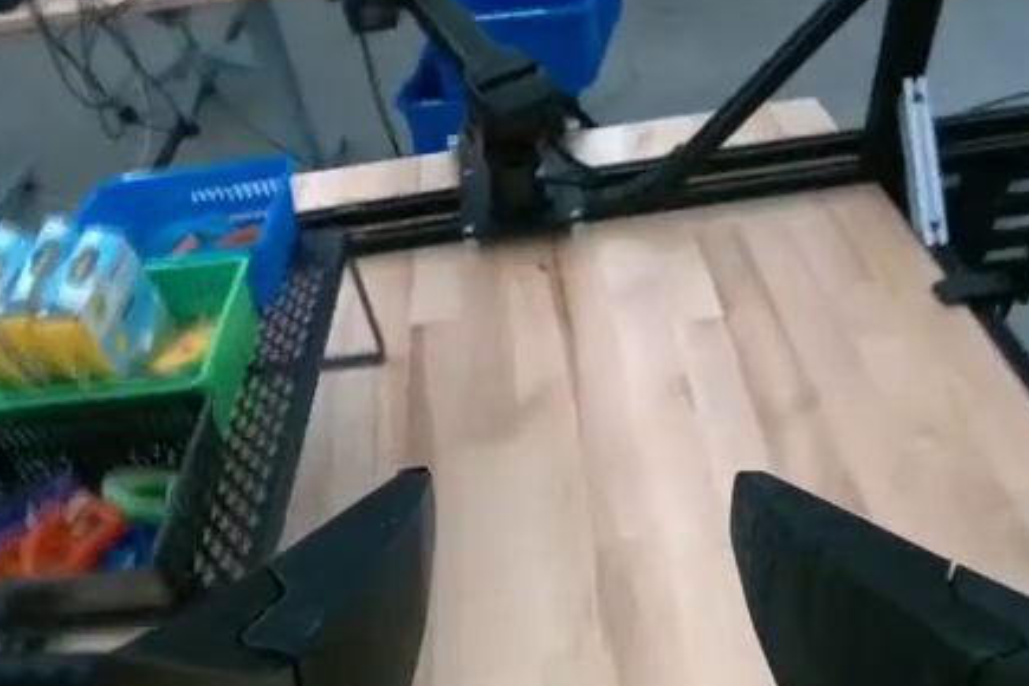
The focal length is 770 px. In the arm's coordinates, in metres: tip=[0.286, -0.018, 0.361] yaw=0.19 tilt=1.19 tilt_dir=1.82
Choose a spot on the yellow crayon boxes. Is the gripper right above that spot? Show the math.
Yellow crayon boxes: pixel (55, 301)
Where the gripper would land: below the image
Error right in the image ≈ -0.273 m
Error up in the image ≈ 0.253 m
Image right, in the arm's axes = (cos(yaw), sin(yaw)) = (cos(0.19), sin(0.19)) = (0.982, 0.189)
Image up, in the arm's axes = (-sin(yaw), cos(yaw)) = (-0.189, 0.982)
Move = error right × image right + error up × image up = -0.273 × (0.982, 0.189) + 0.253 × (-0.189, 0.982) = (-0.316, 0.197) m
New position = tip + move = (0.286, -0.018) + (-0.316, 0.197) = (-0.030, 0.179) m
Length of the move = √((-0.316)² + 0.197²) = 0.372 m
Lined up (within 0.02 m)? 0.372 ≥ 0.02, so no
